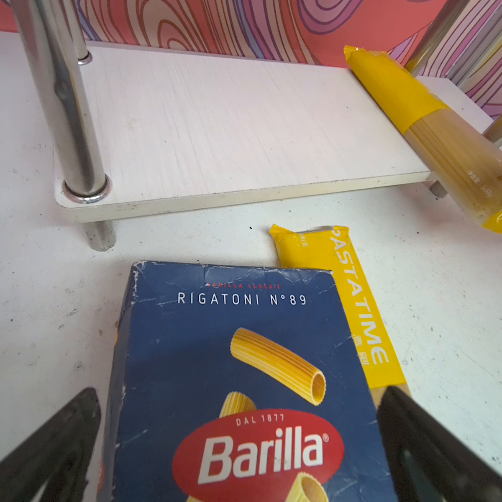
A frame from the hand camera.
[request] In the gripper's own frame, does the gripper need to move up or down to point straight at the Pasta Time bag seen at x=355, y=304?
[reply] In the gripper's own frame, pointing straight at the Pasta Time bag seen at x=355, y=304 requires the gripper to move down.
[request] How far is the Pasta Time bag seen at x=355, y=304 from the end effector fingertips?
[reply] The gap between the jaw tips and the Pasta Time bag is about 18.4 cm.
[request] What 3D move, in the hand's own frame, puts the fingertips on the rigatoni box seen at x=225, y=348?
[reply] The hand-frame displacement from the fingertips to the rigatoni box seen at x=225, y=348 is 0.5 cm to the left, 3.5 cm down and 6.0 cm forward.
